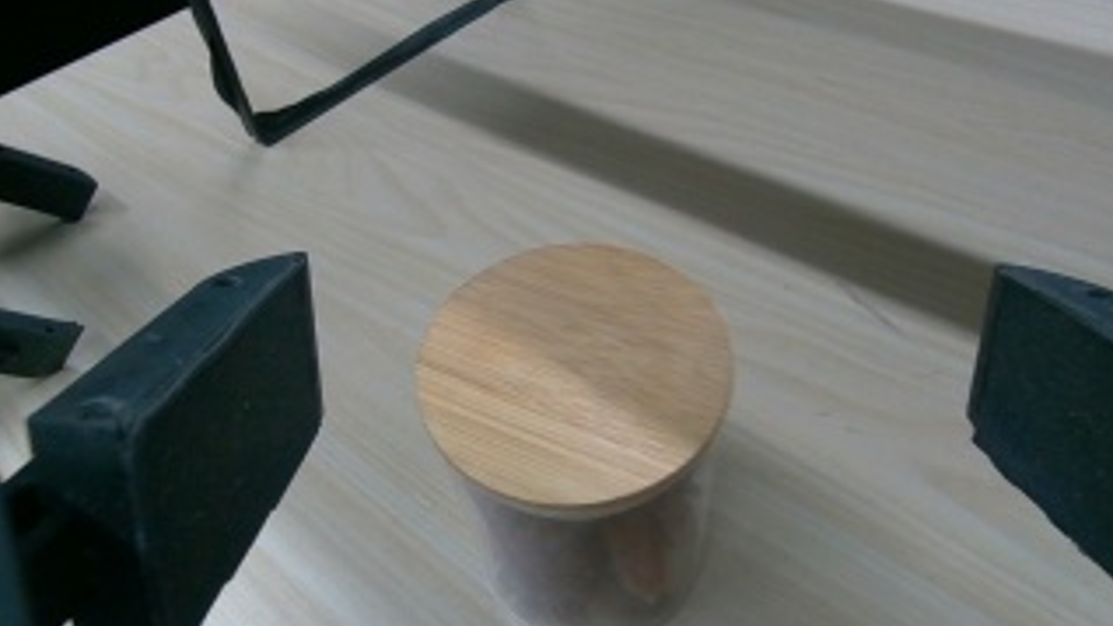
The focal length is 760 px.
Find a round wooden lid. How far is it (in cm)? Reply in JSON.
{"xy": [575, 358], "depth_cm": 16.0}
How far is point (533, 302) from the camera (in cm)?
17.2
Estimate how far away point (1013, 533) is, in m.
0.216
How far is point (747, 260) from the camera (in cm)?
29.9
